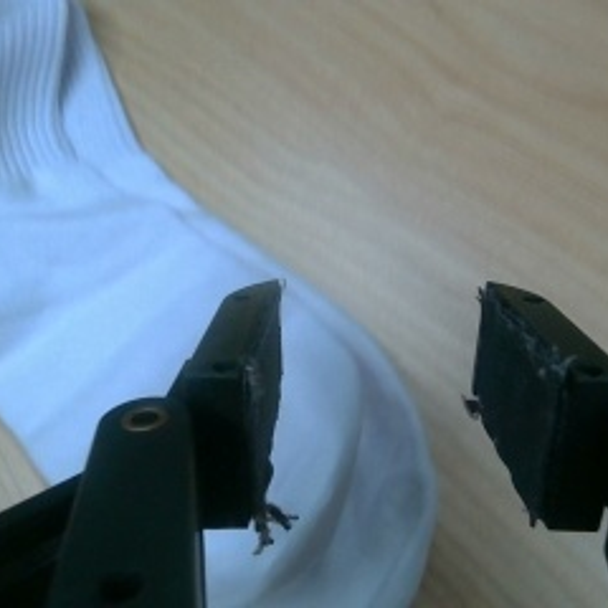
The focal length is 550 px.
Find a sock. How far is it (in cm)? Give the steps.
Position in the image: (36, 262)
Endpoints: (26, 453), (256, 251)
Size in the image = sqrt((256 - 26)**2 + (453 - 251)**2) = 306 px
True size ~ 9.2 cm
Depth = focal length * true size / size in the image = 550 * 9.2 / 306 = 16.5 cm
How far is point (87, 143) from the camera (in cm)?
20.5
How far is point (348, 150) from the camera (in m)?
0.203
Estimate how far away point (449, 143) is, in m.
0.202
